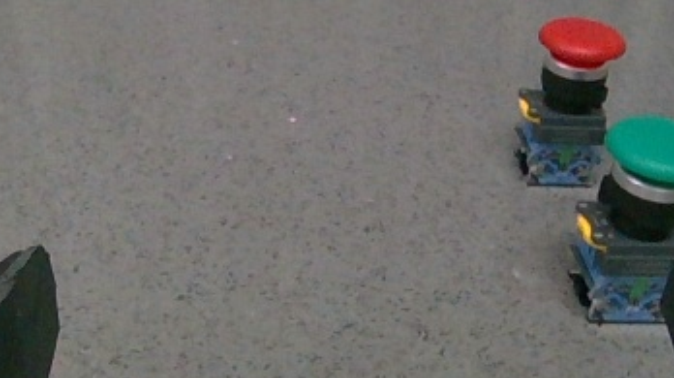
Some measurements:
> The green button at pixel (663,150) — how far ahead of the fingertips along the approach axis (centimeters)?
15 cm in the pointing direction.
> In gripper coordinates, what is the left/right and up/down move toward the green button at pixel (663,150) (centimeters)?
Move the gripper 13 cm right and 8 cm down.
